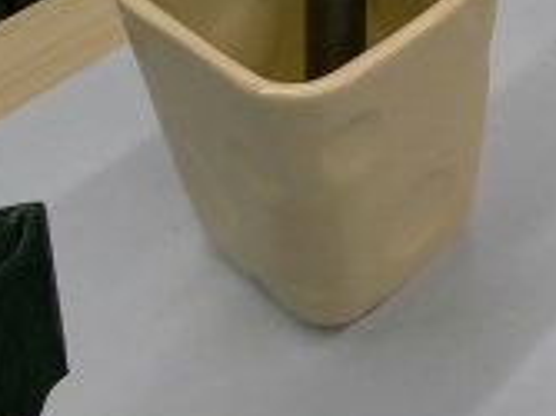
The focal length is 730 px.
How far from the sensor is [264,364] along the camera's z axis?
242 millimetres

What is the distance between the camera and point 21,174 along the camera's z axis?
315 mm

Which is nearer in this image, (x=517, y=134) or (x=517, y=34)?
(x=517, y=134)

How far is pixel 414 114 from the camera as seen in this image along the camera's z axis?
187 millimetres

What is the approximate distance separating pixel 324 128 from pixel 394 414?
10.4 centimetres

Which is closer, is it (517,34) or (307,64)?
(307,64)

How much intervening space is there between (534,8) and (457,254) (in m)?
0.152

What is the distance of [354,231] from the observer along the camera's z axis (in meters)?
0.203

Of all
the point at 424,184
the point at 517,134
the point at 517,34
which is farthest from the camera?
the point at 517,34

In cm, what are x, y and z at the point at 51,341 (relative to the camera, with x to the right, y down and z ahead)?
(-2.8, 1.7, 9.4)

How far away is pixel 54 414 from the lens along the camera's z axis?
0.242m

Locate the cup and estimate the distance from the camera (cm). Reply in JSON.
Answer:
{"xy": [324, 161], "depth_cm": 17.6}

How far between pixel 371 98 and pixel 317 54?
0.055 meters

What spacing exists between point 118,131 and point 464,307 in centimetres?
16.8

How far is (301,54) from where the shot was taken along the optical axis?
0.854ft

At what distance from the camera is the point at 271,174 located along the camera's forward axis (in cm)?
18.5

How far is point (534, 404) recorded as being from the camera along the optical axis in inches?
8.61

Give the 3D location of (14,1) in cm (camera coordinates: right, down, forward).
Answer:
(-52.2, -41.5, 153.6)
